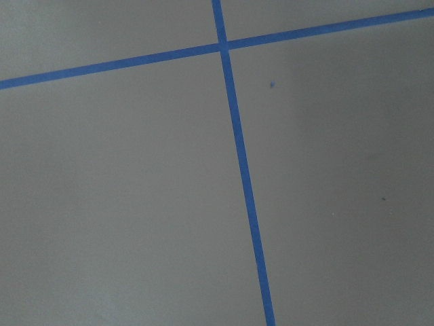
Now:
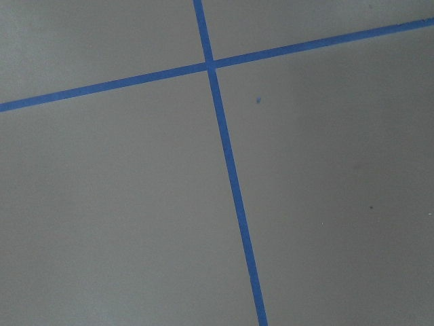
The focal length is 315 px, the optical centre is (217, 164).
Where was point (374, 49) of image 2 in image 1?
[394, 35]
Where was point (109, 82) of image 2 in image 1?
[118, 61]
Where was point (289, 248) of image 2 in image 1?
[298, 238]
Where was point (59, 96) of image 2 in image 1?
[65, 74]
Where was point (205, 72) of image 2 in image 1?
[218, 53]
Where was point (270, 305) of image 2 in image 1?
[277, 294]
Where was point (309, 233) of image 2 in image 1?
[319, 223]
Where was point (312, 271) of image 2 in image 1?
[321, 262]
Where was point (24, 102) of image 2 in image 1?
[28, 79]
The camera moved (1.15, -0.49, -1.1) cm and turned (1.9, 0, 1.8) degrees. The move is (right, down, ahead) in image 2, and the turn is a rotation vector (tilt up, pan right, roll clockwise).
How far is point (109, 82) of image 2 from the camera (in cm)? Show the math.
In image 1: (118, 61)
Lens distortion: small
Corrected for the turn = (118, 61) rotated by (-1.9, 0, -1.8) degrees = (116, 76)
Shift in x = 116 - 109 = 7 px, too small to triangulate
Estimated depth ≈ 37.9 cm
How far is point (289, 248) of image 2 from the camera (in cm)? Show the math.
In image 1: (298, 238)
Lens distortion: small
Corrected for the turn = (298, 238) rotated by (-1.9, 0, -1.8) degrees = (301, 246)
Shift in x = 301 - 289 = 12 px
Pixels from centre = 301 - 217 = 84 px
Depth = (focal length × move right - pixels from centre × move ahead) / shift = (315 × 1.15 - 84 × (-1.1)) / 12 = (362.25 - (-92.4)) / 12 = 454.65 / 12 = 37.9 cm
